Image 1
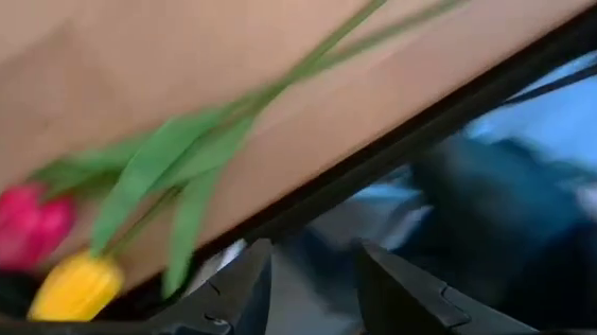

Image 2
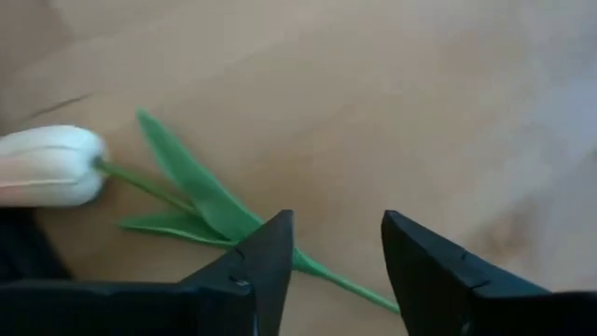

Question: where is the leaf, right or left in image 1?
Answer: left

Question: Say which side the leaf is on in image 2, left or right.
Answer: left

